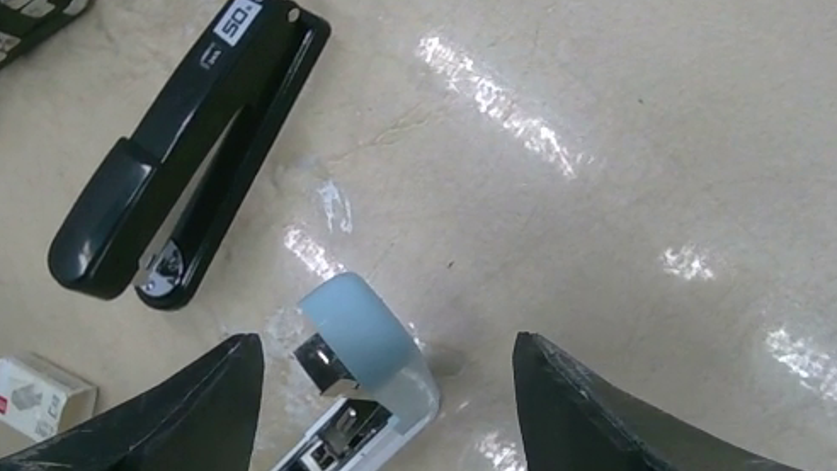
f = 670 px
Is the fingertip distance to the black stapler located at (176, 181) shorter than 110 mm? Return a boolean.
false
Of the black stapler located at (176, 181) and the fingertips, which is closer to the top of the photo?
the black stapler located at (176, 181)
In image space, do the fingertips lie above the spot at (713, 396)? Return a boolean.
true
